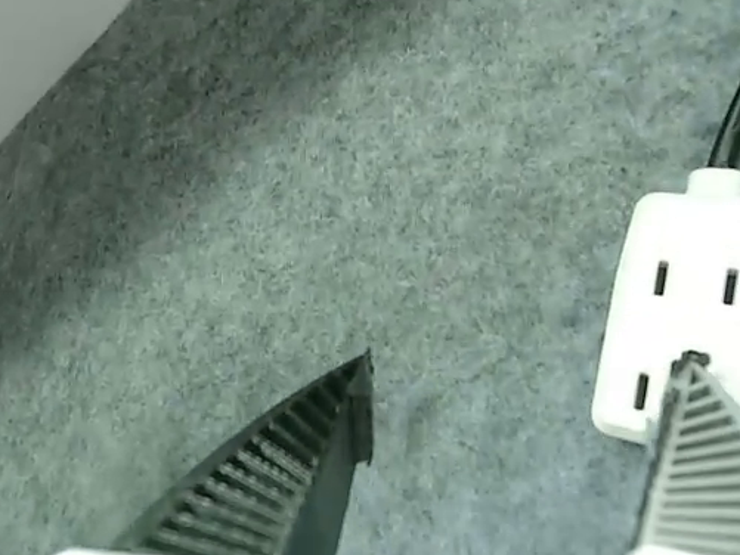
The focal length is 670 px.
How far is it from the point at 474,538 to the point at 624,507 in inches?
1.32

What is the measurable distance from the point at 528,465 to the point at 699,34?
0.352 ft

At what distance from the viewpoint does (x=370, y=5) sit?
0.674ft

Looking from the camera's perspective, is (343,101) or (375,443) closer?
(375,443)

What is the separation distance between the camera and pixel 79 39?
27.2 cm

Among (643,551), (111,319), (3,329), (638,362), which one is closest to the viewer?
(643,551)

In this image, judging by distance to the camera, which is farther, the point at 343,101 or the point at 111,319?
the point at 111,319

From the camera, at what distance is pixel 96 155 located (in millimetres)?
252

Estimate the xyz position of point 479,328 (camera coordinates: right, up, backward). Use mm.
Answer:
(27, -12, -161)

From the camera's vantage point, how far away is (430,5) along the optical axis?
0.636ft

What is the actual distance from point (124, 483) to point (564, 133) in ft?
0.53

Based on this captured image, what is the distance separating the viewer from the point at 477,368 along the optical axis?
15.9 cm

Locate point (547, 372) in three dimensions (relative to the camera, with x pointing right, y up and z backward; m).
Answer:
(0.040, -0.022, -0.151)

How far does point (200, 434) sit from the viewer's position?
0.20 m

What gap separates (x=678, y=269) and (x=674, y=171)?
34mm

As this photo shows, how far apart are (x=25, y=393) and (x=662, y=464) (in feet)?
0.71

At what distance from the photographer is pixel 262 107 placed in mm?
217

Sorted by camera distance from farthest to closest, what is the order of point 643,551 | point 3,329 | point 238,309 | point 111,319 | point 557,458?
1. point 3,329
2. point 111,319
3. point 238,309
4. point 557,458
5. point 643,551

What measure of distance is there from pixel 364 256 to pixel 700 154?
87 millimetres

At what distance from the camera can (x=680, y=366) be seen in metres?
0.12

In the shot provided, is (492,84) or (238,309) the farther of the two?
(238,309)

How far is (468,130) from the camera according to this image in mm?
177

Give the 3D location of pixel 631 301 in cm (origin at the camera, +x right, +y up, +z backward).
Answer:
(5.0, -0.5, -12.6)
